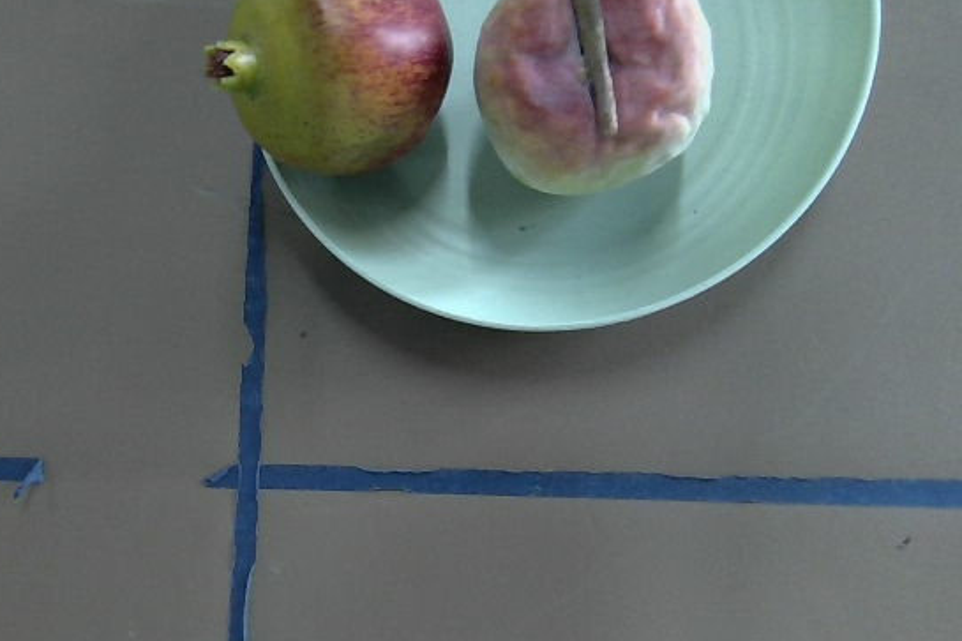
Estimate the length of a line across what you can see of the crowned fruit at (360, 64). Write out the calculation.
True span ≈ 8.1 cm
Edge pixels: (205, 64), (450, 64)
Span in the image = 450 − 205 = 245 px
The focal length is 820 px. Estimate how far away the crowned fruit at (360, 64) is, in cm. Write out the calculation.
Depth = focal length × true span / span in the image = 820 × 8.1 / 245 = 27.1 cm
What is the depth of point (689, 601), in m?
0.301
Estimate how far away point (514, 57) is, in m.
0.258
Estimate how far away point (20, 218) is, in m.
0.359
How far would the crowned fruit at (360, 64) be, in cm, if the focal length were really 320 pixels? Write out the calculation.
Depth = focal length × true span / span in the image = 320 × 8.1 / 245 = 10.6 cm
